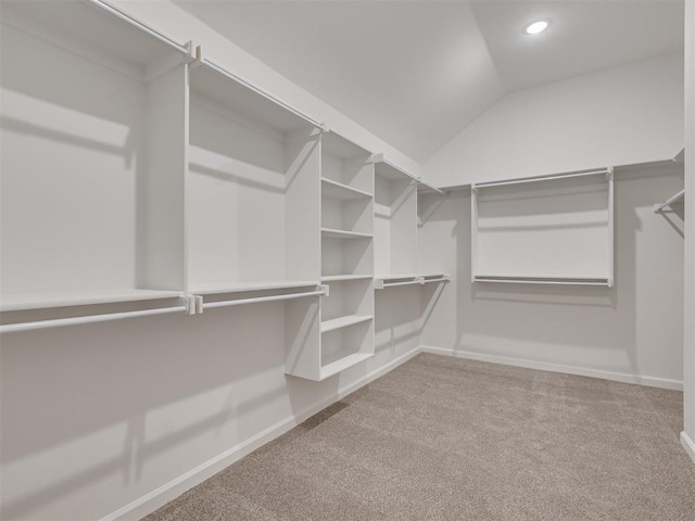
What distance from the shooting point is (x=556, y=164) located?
3465 millimetres

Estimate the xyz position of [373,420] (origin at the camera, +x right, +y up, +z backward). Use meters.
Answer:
(0.18, -1.13, -2.41)

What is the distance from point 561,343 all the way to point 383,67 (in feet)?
10.2

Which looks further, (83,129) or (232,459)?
(232,459)

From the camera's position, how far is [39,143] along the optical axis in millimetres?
1236

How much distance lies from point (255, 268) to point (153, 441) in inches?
38.3

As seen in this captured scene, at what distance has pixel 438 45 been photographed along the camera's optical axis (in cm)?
262

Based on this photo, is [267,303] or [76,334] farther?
[267,303]

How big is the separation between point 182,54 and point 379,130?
2111 mm

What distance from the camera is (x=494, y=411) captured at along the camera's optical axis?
257 cm

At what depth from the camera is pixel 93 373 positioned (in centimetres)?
136

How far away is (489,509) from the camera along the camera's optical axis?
61.6 inches

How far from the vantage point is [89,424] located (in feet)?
4.41

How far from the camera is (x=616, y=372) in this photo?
10.7 feet

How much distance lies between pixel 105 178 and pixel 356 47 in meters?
1.77

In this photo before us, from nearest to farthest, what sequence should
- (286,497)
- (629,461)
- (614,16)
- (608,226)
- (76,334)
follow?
(76,334), (286,497), (629,461), (614,16), (608,226)

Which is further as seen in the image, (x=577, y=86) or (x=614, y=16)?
(x=577, y=86)

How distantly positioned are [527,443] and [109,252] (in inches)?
98.9

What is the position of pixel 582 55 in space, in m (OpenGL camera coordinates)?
(2.11, 1.84, -3.08)

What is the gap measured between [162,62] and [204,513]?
1.98 metres

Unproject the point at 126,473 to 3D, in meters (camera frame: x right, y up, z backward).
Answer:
(-0.94, -0.91, -1.46)

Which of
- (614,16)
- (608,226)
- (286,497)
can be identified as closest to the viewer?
(286,497)

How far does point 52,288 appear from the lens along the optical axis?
4.12 feet
